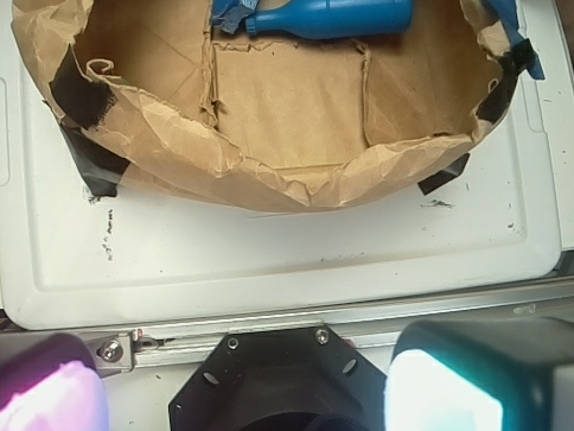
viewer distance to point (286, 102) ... 11 inches
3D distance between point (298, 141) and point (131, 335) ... 7 inches
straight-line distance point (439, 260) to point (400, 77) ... 5 inches
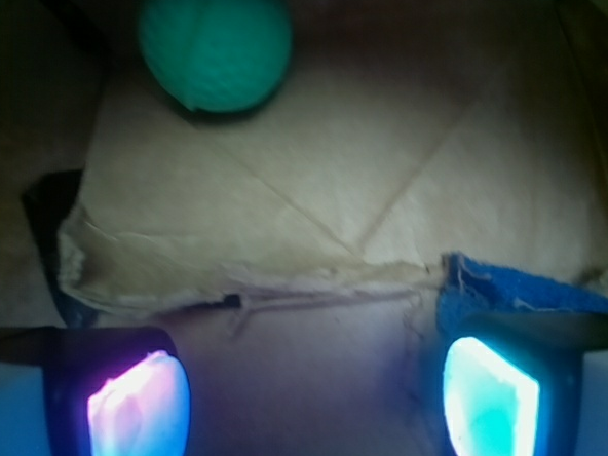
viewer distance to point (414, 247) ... 4 inches
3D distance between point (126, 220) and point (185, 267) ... 1 inch
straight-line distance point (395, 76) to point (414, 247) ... 2 inches
